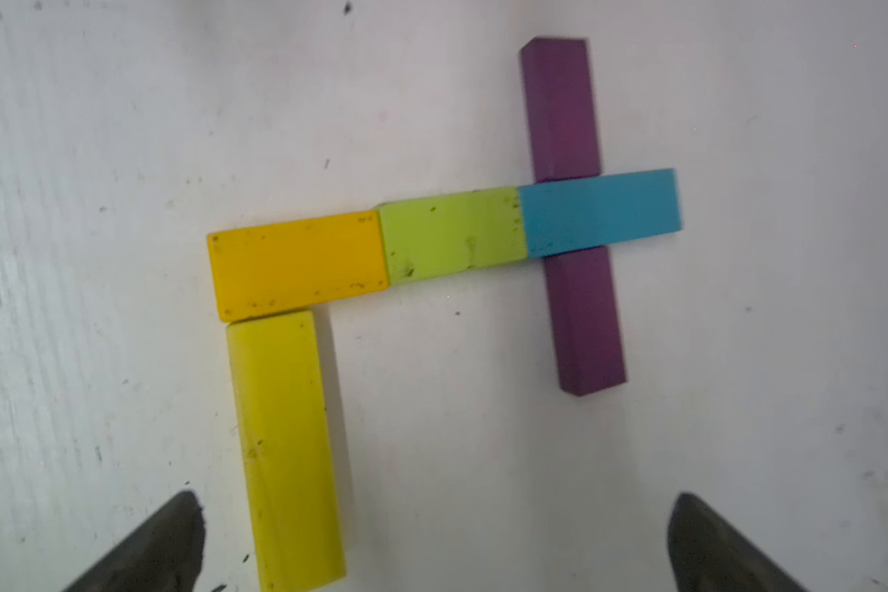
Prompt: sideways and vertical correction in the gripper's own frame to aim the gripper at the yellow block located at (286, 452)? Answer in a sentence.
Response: Aligning the claw with the yellow block located at (286, 452) in the gripper frame takes 2.0 in to the left and 1.8 in down.

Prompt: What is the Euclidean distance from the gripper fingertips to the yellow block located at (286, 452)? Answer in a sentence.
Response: The distance from the fingertips to the yellow block located at (286, 452) is 3.4 in.

